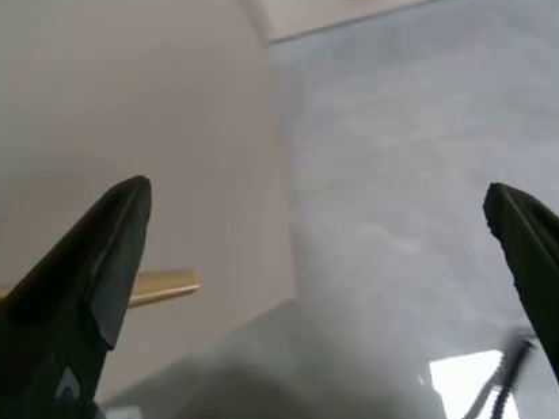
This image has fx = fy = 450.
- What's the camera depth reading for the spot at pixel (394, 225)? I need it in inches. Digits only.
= 28.8
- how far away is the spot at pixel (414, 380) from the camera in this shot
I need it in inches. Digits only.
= 27.7
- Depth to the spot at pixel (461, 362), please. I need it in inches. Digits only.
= 27.3
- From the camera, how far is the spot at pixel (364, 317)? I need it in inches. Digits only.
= 28.6
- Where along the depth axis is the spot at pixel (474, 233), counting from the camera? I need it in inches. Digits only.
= 27.9
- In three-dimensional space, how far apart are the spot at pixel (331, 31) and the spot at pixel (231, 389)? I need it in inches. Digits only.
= 25.2
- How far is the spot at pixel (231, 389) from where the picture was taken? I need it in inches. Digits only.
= 29.8
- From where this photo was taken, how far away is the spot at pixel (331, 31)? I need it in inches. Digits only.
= 30.6
